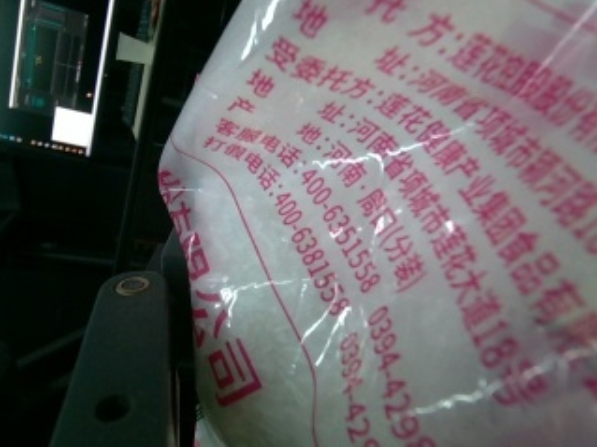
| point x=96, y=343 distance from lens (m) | 0.061 |
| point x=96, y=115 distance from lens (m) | 1.686 |
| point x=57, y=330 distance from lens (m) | 1.571 |
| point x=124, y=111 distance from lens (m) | 1.665 |
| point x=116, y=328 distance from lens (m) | 0.065 |
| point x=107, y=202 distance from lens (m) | 1.957 |
